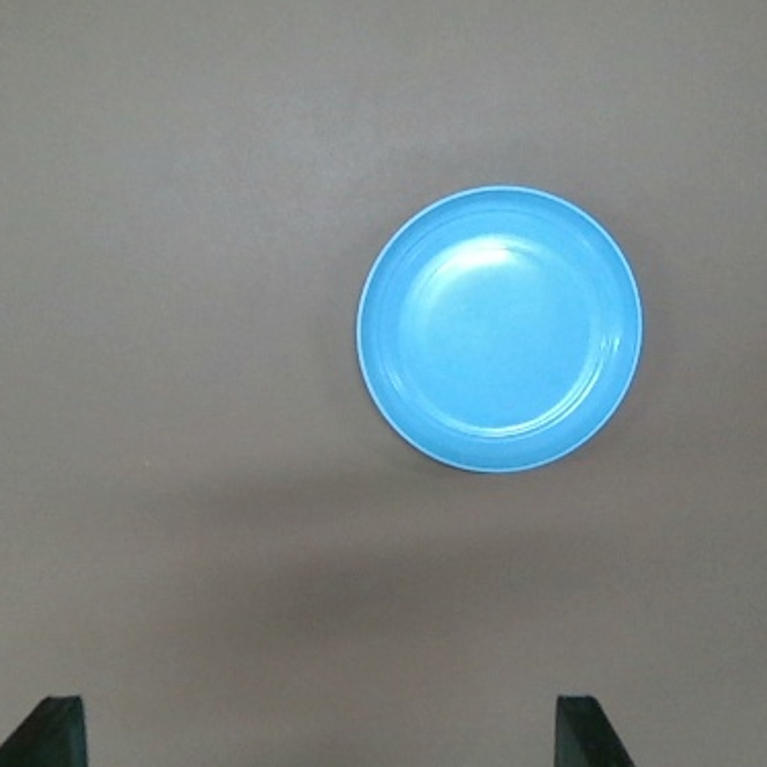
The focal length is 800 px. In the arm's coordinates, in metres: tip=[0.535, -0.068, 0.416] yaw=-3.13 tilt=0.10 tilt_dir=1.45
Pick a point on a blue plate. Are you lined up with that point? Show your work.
Blue plate: pixel (497, 331)
Spot straight below the gripper: (366, 393)
Error right in the image ≈ 0.094 m
Error up in the image ≈ 0.044 m
Image right, in the arm's axes = (cos(yaw), sin(yaw)) = (cos(-3.13), sin(-3.13)) = (-1.000, -0.012)
Image up, in the arm's axes = (-sin(yaw), cos(yaw)) = (0.012, -1.000)
Move = error right × image right + error up × image up = 0.094 × (-1.000, -0.012) + 0.044 × (0.012, -1.000) = (-0.093, -0.045) m
Goal = tip + move = (0.535, -0.068) + (-0.093, -0.045) = (0.442, -0.113) m
Length of the move = √((-0.093)² + (-0.045)²) = 0.103 m
Lined up (within 0.02 m)? 0.103 ≥ 0.02, so no
